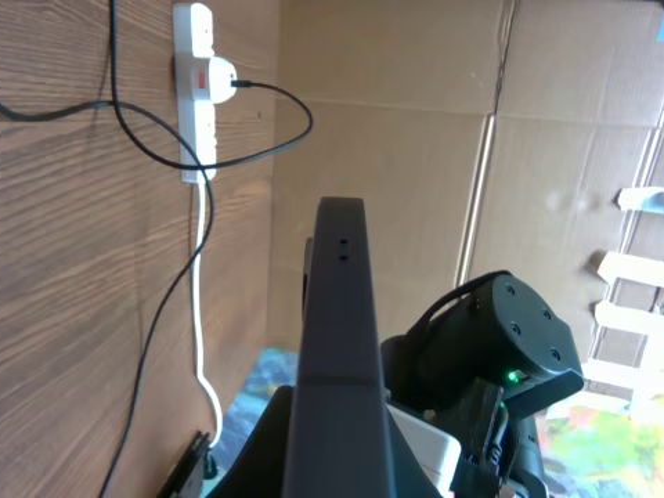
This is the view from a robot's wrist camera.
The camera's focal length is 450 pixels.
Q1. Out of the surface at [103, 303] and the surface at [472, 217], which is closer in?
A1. The surface at [103, 303]

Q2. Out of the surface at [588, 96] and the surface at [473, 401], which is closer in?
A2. The surface at [473, 401]

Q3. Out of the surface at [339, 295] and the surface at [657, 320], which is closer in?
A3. The surface at [339, 295]

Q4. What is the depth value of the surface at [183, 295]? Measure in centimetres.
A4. About 60.1 cm

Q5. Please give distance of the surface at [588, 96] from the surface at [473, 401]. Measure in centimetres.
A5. About 85.6 cm

